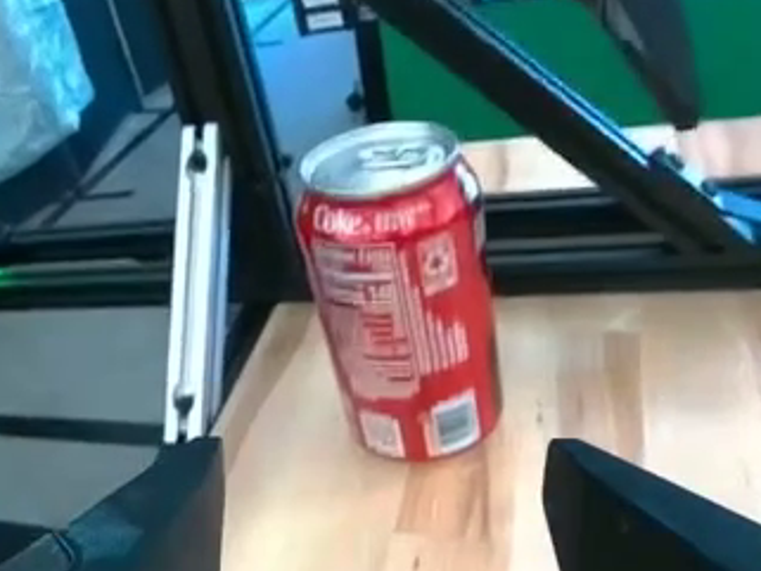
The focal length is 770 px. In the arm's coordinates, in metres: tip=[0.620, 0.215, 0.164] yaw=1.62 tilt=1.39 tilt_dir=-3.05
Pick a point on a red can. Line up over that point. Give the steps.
Red can: at (401, 290)
Going straight down, the gripper lands: below the picture
Offset right in the picture ≈ 0.002 m
Offset up in the picture ≈ 0.144 m
Picture right, in the arm's axes = (cos(yaw), sin(yaw)) = (cos(1.62), sin(1.62)) = (-0.049, 0.999)
Picture up, in the arm's axes = (-sin(yaw), cos(yaw)) = (-0.999, -0.049)
Move = offset right × picture right + offset up × picture up = 0.002 × (-0.049, 0.999) + 0.144 × (-0.999, -0.049) = (-0.144, -0.005) m
Target = tip + move = (0.620, 0.215) + (-0.144, -0.005) = (0.476, 0.210) m
Length of the move = √((-0.144)² + (-0.005)²) = 0.144 m
Lined up before moving (within 0.02 m)? 0.144 ≥ 0.02, so no
